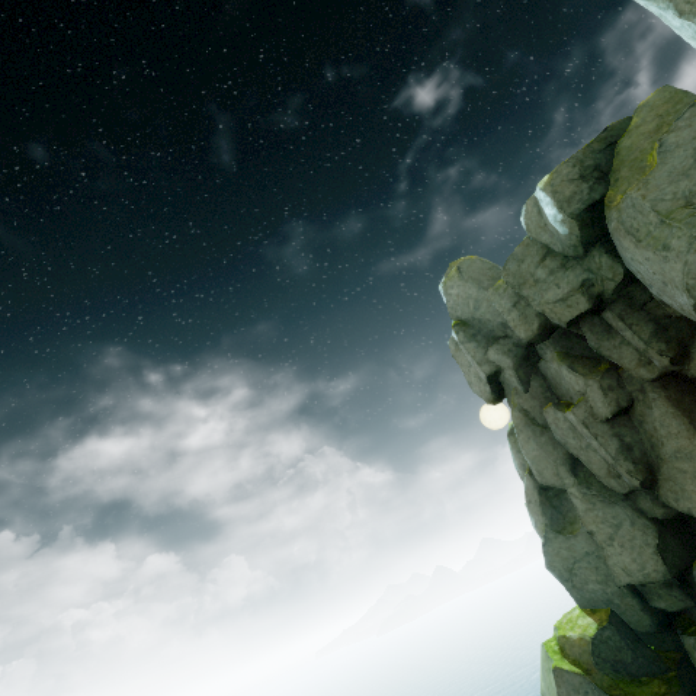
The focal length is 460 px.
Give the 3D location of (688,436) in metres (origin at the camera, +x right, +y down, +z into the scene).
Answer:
(9.00, 2.42, 12.51)

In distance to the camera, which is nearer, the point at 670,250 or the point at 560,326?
the point at 670,250

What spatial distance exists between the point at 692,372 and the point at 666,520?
5015mm

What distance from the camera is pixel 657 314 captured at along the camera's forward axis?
11.9 m

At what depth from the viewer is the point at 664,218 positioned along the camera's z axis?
31.0 ft

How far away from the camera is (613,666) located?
1409 centimetres

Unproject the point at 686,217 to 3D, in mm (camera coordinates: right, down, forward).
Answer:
(6330, -2378, 9160)

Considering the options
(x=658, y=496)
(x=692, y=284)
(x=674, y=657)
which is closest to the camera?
(x=692, y=284)

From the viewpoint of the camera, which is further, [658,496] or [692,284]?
[658,496]

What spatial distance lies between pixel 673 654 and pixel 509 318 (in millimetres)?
12055

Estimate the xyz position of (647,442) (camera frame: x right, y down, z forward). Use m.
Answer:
(8.50, 2.76, 13.35)

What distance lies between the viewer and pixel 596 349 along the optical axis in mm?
13754

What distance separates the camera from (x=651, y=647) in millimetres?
15686

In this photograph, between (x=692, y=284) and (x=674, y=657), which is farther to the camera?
(x=674, y=657)

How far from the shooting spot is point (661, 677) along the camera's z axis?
13.7 meters

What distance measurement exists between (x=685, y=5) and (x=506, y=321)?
1061 cm

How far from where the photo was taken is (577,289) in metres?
13.1

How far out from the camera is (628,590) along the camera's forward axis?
1467cm

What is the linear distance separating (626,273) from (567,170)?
113 inches

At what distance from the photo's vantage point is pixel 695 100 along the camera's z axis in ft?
33.1

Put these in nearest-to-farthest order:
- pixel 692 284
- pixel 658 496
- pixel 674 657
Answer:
pixel 692 284, pixel 658 496, pixel 674 657

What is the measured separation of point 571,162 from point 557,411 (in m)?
7.60

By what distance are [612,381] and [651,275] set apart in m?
4.46
